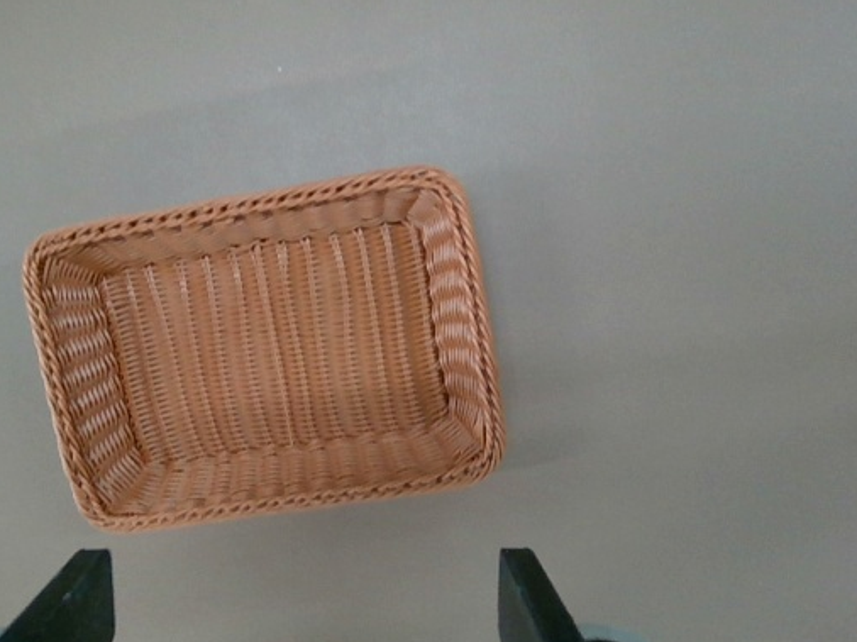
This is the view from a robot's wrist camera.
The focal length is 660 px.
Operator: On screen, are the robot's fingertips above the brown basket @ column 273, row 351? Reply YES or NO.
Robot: NO.
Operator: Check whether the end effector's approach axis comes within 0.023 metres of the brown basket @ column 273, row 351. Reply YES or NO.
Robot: NO.
